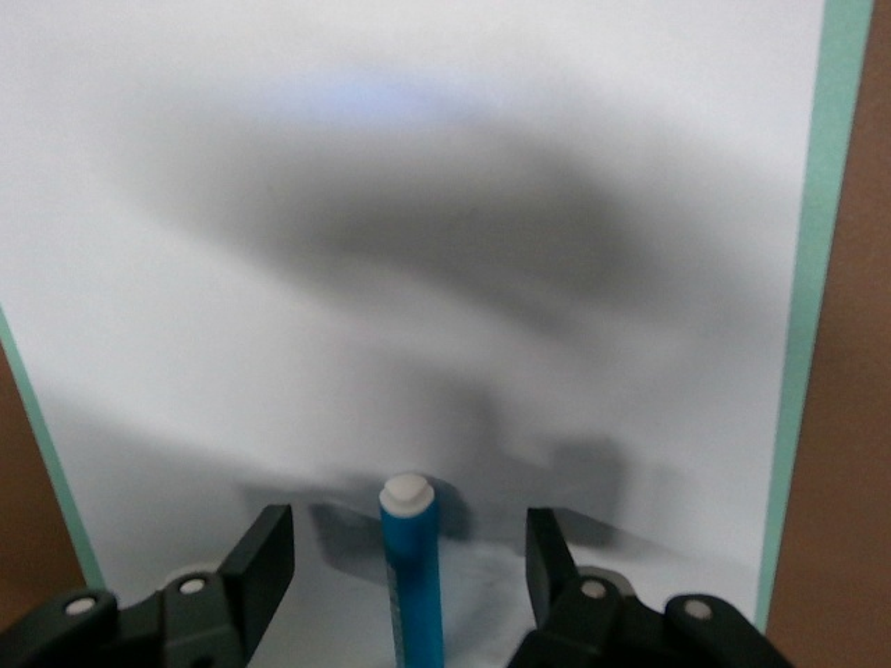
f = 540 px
Distance from the end of the fingers to the blue marker, please.
14 mm
